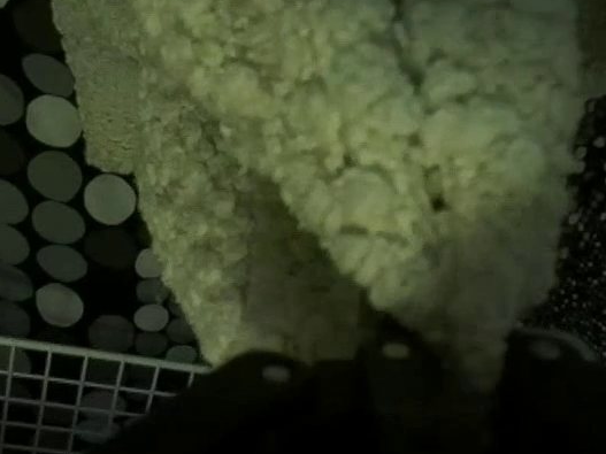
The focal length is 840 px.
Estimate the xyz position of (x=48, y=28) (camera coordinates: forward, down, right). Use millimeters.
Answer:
(629, -151, -193)

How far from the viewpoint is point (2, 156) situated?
69.3cm

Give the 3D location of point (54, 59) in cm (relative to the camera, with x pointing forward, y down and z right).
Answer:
(64.4, -13.0, -19.3)

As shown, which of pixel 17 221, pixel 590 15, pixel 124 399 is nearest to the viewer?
pixel 590 15

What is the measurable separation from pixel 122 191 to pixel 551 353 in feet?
2.014

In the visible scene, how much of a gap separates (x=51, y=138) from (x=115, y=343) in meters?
0.223

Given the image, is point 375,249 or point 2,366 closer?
point 375,249

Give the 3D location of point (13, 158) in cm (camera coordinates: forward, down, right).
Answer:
(69.2, -5.8, -24.2)

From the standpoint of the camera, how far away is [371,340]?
0.455 ft

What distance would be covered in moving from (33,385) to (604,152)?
0.568 meters

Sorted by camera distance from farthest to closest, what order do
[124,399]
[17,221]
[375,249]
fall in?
[124,399]
[17,221]
[375,249]

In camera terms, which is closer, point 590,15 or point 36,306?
point 590,15

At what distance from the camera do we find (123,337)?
801mm

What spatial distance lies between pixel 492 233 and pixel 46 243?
0.648 metres

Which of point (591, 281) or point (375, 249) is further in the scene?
point (591, 281)

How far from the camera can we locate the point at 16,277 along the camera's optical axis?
758 millimetres

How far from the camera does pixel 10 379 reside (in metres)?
0.816

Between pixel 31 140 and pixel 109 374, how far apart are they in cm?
26.1

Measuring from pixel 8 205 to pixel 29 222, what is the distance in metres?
0.023

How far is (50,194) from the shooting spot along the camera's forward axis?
2.332 feet

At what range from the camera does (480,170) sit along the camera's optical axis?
0.471 feet

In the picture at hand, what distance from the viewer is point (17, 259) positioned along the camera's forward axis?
2.450ft

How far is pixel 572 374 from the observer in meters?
0.124
